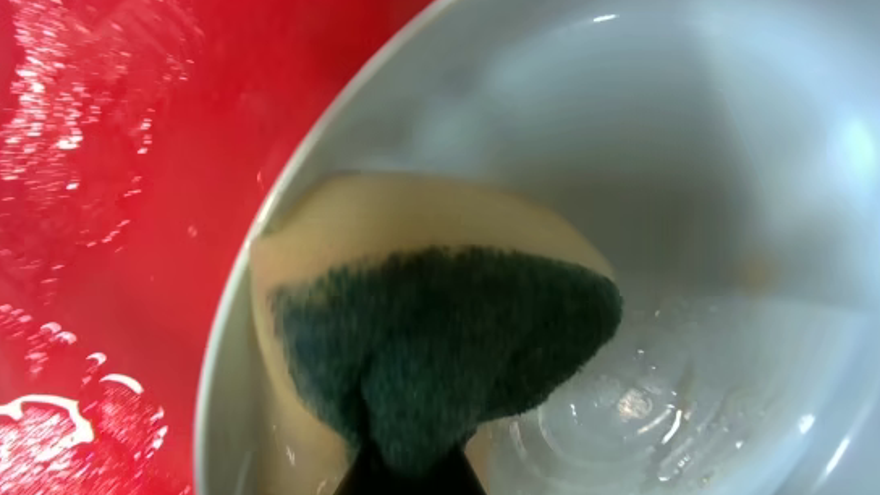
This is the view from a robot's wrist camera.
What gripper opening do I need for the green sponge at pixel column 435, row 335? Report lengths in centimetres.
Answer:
about 3.2 cm
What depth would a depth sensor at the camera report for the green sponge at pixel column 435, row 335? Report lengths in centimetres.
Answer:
about 8.6 cm
